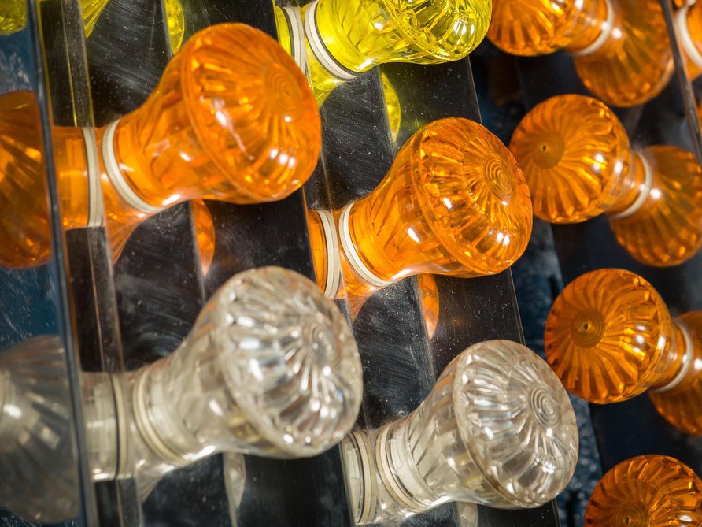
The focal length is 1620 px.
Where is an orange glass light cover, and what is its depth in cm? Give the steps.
Position in the image: (431, 213)
Opposite edges: (318, 275), (518, 168)
Size in the image = √((518 - 318)² + (275 - 168)²) = 227 px
Real size ≈ 8.0 cm
Distance from the camera = focal length × real size / size in the image = 1620 × 8.0 / 227 = 57.1 cm
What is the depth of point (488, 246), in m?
0.564
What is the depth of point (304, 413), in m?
0.480
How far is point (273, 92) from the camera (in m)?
0.507
